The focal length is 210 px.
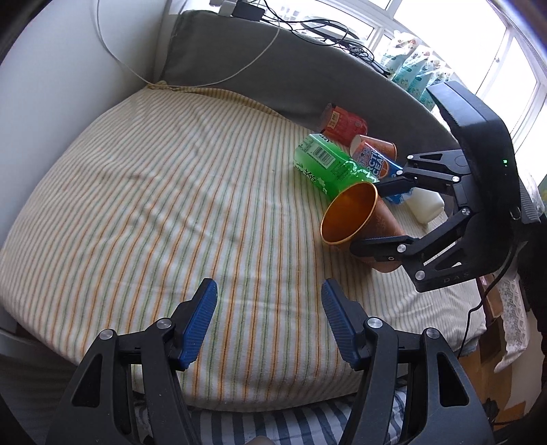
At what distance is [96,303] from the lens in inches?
4.45

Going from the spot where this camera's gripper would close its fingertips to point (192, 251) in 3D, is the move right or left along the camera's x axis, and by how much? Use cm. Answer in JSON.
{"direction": "left", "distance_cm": 6.4}

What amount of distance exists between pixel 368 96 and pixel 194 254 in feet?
1.586

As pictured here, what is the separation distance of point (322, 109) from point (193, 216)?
0.395 meters

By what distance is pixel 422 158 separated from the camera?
0.168 metres

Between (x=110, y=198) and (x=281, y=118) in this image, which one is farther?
(x=281, y=118)

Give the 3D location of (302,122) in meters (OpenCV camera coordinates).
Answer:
(0.075, -0.242, 0.440)

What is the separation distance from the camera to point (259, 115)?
36.7cm

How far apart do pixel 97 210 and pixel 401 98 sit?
606 millimetres

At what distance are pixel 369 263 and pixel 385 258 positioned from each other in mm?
54

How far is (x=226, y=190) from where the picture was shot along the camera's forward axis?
0.225 meters

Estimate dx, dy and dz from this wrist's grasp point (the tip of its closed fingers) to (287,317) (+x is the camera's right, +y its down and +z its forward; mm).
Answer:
(15, 38, 30)

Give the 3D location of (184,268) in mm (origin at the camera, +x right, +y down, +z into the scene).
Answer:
(-68, 33, 158)

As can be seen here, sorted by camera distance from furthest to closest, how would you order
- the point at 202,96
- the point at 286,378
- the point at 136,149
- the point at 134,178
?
1. the point at 202,96
2. the point at 136,149
3. the point at 134,178
4. the point at 286,378

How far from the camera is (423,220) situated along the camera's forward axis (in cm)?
33.5

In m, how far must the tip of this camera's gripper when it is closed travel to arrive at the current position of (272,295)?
0.043

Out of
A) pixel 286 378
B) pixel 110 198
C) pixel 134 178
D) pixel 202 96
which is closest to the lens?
pixel 286 378

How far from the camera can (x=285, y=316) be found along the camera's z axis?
0.528 ft

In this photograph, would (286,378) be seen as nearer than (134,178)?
Yes

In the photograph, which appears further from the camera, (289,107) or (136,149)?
(289,107)

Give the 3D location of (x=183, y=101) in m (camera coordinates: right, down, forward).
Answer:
(-0.163, -0.240, 0.324)

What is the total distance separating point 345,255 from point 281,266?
0.081 meters

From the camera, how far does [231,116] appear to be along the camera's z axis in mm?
335

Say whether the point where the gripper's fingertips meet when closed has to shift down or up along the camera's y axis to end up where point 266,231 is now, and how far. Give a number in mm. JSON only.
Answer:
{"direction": "up", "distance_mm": 31}

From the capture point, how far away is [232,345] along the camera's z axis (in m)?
0.134

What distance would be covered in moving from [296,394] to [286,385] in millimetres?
17

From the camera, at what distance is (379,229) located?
0.164m
